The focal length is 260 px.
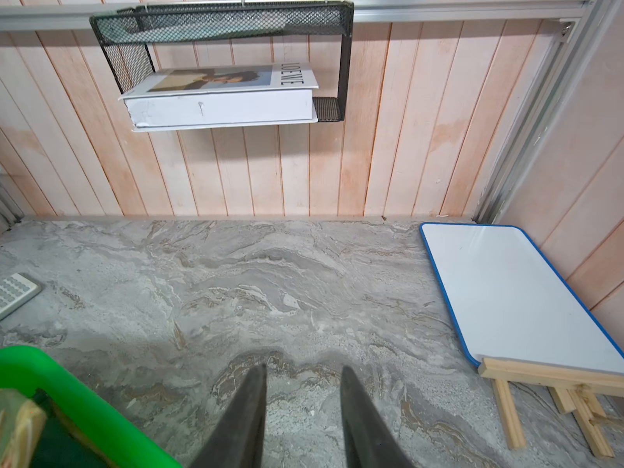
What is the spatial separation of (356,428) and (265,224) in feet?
1.835

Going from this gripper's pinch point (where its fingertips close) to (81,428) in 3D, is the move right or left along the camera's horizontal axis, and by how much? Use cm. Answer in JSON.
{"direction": "left", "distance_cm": 22.0}

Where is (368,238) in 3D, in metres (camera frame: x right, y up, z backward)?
(0.122, -0.010, -0.574)

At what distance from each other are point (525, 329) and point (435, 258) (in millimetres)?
161

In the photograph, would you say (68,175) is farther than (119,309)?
Yes

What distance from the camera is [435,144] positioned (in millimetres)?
545

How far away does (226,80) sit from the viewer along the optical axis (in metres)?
0.393

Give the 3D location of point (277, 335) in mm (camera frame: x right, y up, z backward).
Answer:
(-54, -148, -411)

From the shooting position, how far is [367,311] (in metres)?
0.442

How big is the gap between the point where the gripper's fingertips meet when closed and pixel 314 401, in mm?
294

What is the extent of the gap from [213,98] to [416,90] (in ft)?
1.189

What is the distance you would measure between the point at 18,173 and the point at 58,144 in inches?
6.41

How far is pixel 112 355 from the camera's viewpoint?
0.387 metres

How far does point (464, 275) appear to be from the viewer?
480 mm

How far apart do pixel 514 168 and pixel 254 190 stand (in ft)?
1.818

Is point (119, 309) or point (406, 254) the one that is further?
point (406, 254)

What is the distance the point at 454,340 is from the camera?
0.409 meters

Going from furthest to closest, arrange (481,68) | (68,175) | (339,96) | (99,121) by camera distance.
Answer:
(68,175) > (99,121) > (481,68) > (339,96)

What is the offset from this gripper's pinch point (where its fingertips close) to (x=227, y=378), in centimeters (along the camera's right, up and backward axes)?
(-11.6, -13.9, -26.9)

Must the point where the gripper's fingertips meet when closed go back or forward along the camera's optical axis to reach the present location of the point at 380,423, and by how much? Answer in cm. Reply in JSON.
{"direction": "back", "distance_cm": 2.7}

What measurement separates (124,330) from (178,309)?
84 mm

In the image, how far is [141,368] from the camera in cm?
37.3

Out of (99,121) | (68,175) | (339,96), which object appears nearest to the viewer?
(339,96)

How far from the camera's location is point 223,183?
616 millimetres

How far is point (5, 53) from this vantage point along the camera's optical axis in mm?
476

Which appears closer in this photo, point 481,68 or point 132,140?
point 481,68

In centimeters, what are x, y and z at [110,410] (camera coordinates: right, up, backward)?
(-19.8, -16.2, -25.3)
